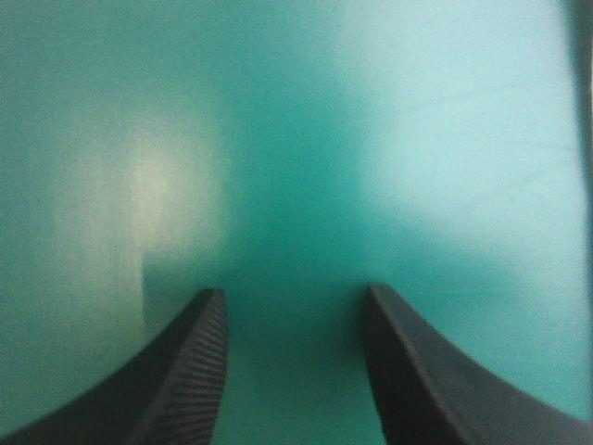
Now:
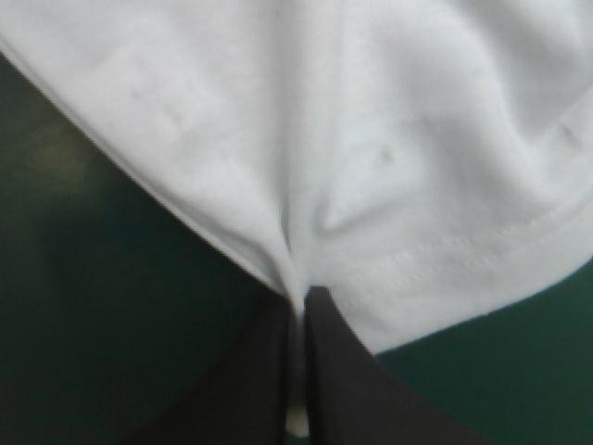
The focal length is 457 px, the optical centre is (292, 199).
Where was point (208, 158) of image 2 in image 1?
out of view
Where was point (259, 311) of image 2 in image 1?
on the gripper
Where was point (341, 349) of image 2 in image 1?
on the gripper
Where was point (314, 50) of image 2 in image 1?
out of view
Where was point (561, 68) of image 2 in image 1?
out of view
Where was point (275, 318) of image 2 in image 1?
on the gripper
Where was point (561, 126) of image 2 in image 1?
out of view
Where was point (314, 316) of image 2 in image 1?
on the gripper
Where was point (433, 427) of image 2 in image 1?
on the gripper
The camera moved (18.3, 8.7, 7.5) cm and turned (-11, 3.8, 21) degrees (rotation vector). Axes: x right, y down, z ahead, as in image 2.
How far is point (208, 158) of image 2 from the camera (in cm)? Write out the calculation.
In image 1: out of view, so can't triangulate
Depth ≈ 10.4 cm
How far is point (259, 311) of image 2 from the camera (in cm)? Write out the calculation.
In image 1: it moves with the camera, so can't triangulate
Depth ≈ 10.1 cm
